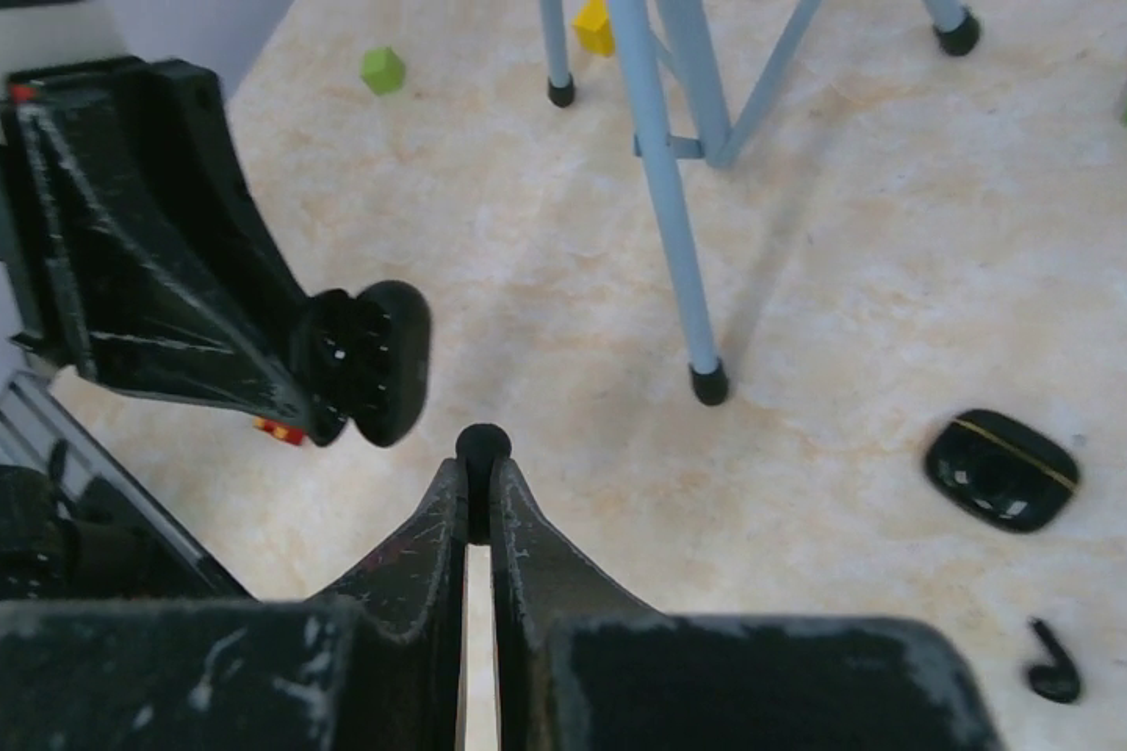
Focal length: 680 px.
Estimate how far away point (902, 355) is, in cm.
33.6
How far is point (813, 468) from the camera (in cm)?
33.7
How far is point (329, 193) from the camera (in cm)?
56.8
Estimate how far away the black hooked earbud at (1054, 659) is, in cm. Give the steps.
Physical span ≈ 2.6 cm
Opposite edges: (1054, 634), (1054, 701)
Span in pixels = 701 - 634 = 67 px
Depth = focal length · physical span / span in pixels = 680 · 2.6 / 67 = 26.4 cm
